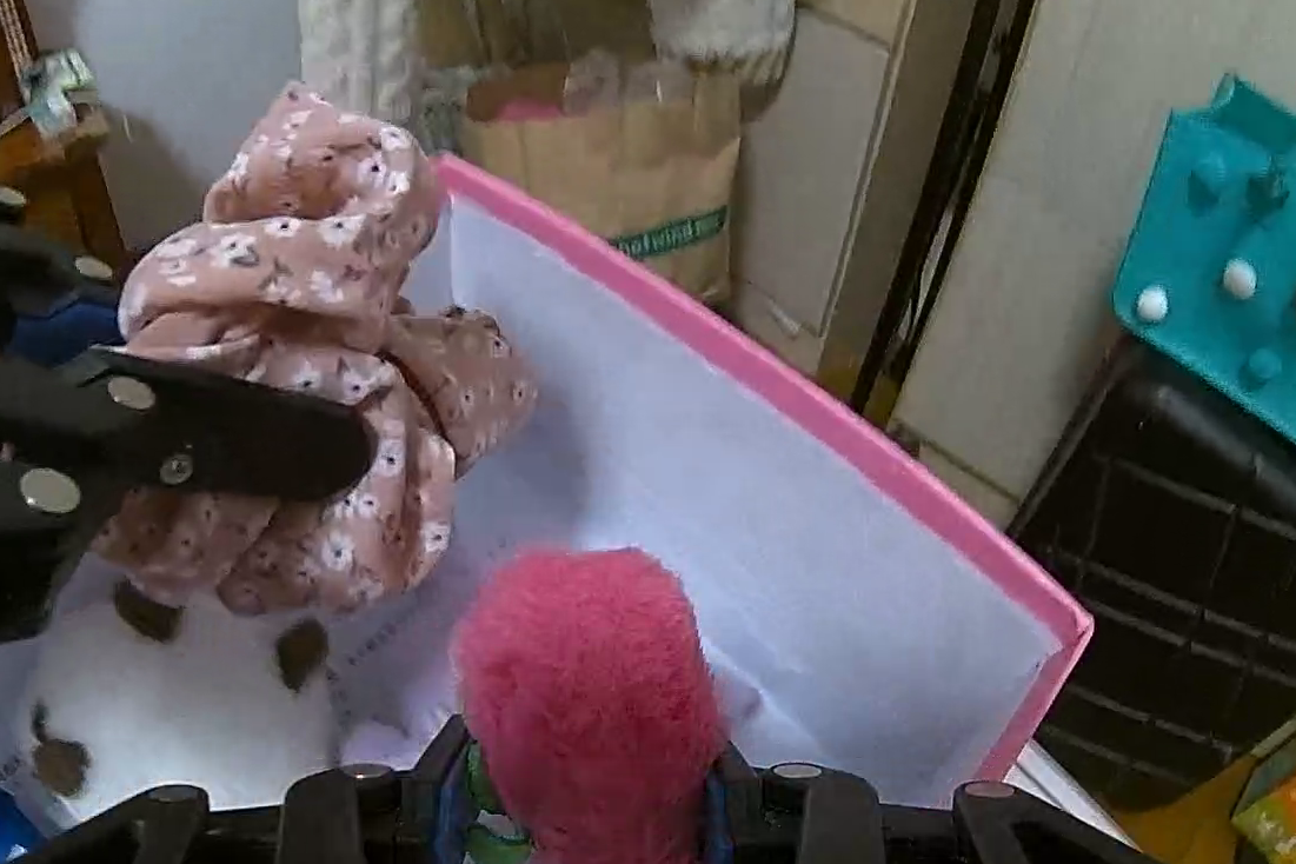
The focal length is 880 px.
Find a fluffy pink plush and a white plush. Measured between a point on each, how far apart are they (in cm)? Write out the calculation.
Fluffy pink plush: pixel (585, 682), depth: about 11.3 cm
White plush: pixel (199, 709), depth: about 17.9 cm
Offset across the image: about 8.6 cm
Depth offset = 17.9 - 11.3 = 6.6 cm
Straight-line distance = sqrt(offset across the image^2 + depth offset^2) = sqrt(8.6^2 + 6.6^2) = 10.8 cm
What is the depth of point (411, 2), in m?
0.69
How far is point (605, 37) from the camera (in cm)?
102.7
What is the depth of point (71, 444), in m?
0.09
